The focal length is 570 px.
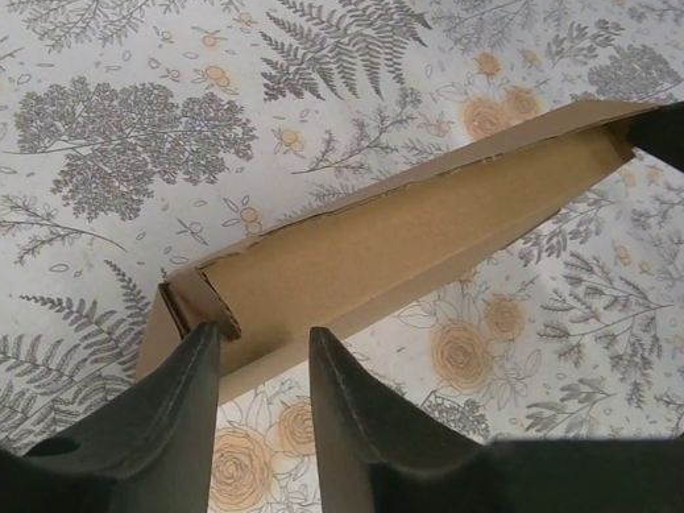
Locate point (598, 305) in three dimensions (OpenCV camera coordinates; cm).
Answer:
(16.8, 3.2, 39.3)

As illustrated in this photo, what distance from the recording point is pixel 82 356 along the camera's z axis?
0.255m

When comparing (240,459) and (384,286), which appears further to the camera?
(240,459)

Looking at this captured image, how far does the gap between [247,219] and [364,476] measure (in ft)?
0.859

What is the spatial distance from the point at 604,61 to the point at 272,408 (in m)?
0.405

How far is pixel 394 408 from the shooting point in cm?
9.2

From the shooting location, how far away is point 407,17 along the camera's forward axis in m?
0.426

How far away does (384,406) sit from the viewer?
0.093m

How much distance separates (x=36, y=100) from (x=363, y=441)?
0.961ft

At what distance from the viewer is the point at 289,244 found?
0.165 meters

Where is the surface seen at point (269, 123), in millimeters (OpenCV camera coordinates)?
(-45, -81, 344)

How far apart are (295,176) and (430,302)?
109mm

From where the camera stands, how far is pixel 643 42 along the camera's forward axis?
527 mm

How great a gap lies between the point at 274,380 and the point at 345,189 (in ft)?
0.412

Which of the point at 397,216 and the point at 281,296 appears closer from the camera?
the point at 281,296

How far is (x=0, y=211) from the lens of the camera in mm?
262

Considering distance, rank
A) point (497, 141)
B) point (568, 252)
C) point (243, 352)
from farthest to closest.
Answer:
1. point (568, 252)
2. point (497, 141)
3. point (243, 352)

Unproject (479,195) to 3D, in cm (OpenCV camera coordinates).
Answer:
(4.6, -2.1, 20.1)

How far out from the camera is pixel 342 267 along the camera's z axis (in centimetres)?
17.2

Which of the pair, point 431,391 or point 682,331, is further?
point 682,331

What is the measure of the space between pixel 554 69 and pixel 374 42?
0.156 meters

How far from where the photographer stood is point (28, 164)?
0.276m

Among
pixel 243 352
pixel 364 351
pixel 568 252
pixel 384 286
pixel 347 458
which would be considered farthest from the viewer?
pixel 568 252
